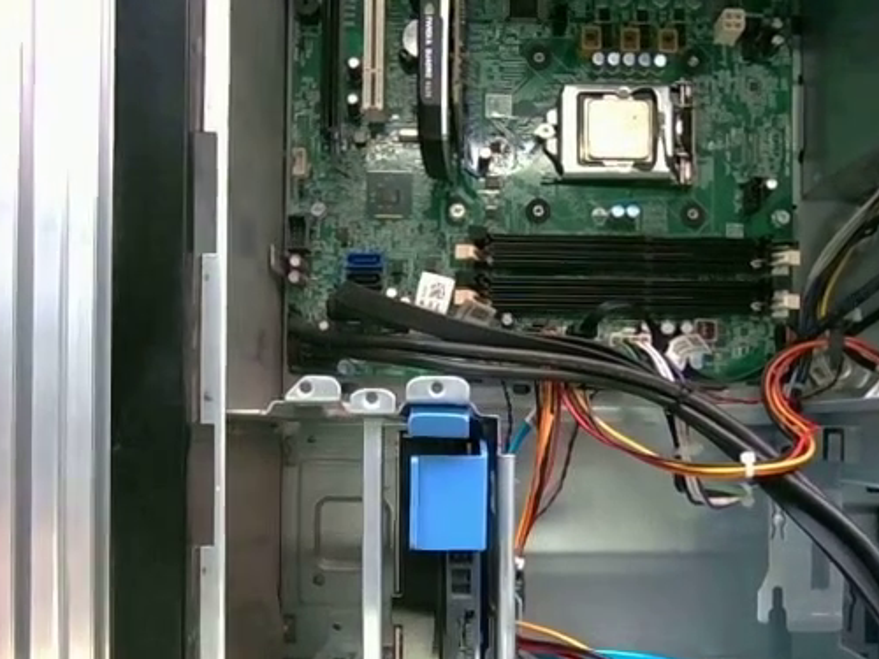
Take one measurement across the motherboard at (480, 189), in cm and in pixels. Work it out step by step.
Actual size ≈ 24.4 cm
Edges: (289, 189), (793, 189)
Size in pixels = 793 − 289 = 504 px
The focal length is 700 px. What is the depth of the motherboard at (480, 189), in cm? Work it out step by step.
Depth = focal length × actual size / size in pixels = 700 × 24.4 / 504 = 33.9 cm
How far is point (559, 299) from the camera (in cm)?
32.5
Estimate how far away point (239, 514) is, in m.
0.269
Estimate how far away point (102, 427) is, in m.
0.346
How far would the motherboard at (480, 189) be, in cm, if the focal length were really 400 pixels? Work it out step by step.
Depth = focal length × actual size / size in pixels = 400 × 24.4 / 504 = 19.4 cm
